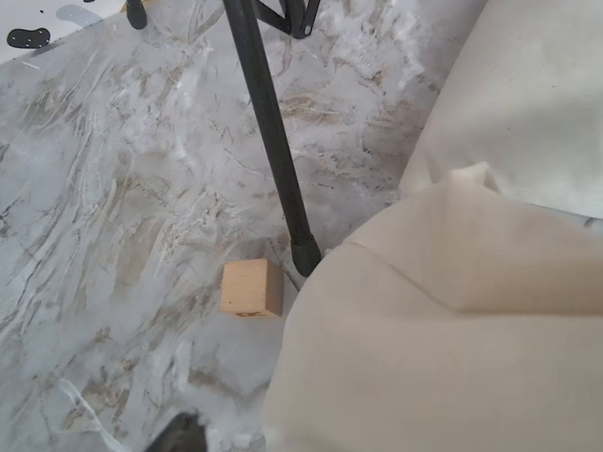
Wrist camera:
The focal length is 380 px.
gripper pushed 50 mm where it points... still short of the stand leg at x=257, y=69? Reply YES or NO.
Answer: YES.
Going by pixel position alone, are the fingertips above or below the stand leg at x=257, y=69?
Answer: Below.
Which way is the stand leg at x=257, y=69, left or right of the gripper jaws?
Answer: Left.
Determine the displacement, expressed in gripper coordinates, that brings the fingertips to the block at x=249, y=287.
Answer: Left 41 mm, down 52 mm, forward 123 mm.
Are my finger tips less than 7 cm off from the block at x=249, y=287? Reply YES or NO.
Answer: NO.
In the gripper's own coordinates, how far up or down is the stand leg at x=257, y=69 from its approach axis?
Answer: Up 66 mm.
